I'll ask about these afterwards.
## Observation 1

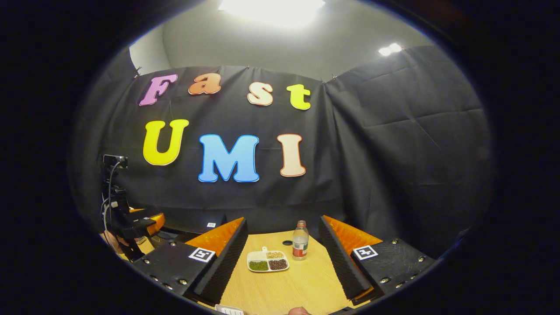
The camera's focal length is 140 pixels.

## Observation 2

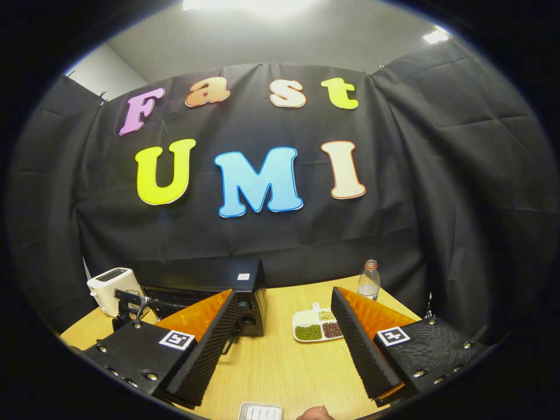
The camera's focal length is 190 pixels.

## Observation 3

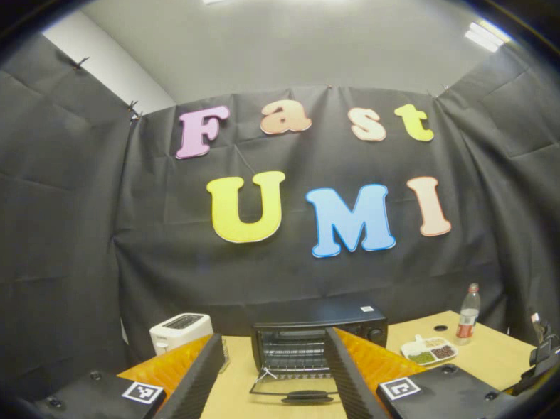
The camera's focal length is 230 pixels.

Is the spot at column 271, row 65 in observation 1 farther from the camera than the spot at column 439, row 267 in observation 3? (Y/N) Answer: Y
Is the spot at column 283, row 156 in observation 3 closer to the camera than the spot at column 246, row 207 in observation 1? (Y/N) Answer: N
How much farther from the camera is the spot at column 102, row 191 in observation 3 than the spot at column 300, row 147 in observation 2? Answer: 15.5cm
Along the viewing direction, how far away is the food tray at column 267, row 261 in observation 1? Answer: 40.6cm
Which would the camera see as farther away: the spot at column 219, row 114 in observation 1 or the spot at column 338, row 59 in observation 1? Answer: The spot at column 338, row 59 in observation 1
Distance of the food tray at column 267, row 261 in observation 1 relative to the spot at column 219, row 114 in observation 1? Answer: 87.2cm
